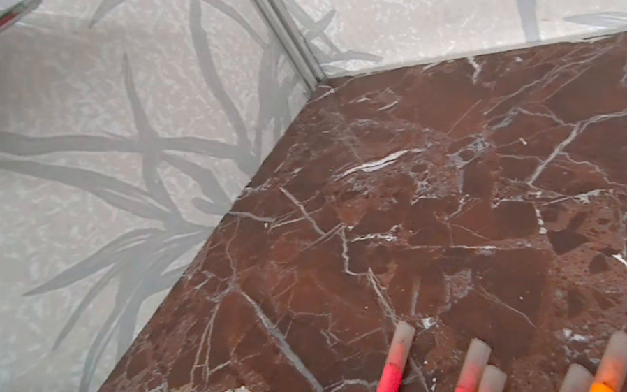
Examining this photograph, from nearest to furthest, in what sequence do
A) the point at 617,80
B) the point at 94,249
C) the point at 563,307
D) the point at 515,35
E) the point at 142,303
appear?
the point at 563,307 → the point at 617,80 → the point at 515,35 → the point at 94,249 → the point at 142,303

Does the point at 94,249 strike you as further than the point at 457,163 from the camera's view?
Yes

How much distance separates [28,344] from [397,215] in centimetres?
45.7

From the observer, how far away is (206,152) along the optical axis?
0.740 meters

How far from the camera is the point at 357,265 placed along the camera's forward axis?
0.476 meters

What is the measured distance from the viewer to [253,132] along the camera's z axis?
31.26 inches

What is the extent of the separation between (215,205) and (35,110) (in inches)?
10.39

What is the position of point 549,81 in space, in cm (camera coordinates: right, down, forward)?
(26.1, -11.8, 49.1)

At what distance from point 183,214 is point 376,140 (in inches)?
12.09

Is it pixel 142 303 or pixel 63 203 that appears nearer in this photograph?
pixel 63 203

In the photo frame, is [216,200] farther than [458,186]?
Yes

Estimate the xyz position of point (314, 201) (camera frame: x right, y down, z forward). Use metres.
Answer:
(0.004, 0.006, 0.590)

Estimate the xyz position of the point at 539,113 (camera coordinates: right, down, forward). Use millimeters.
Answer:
(238, -81, 470)

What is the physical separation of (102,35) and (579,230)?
0.593 m

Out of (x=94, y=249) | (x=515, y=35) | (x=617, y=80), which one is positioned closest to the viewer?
(x=617, y=80)

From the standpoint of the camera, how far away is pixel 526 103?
491mm

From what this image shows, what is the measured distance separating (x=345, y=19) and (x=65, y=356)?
581 mm

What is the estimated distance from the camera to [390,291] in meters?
0.431

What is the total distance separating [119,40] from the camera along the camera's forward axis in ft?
2.114

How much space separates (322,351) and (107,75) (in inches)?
17.39

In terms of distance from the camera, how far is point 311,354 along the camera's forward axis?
0.435m

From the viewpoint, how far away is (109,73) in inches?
25.13

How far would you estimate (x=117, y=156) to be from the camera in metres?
0.651
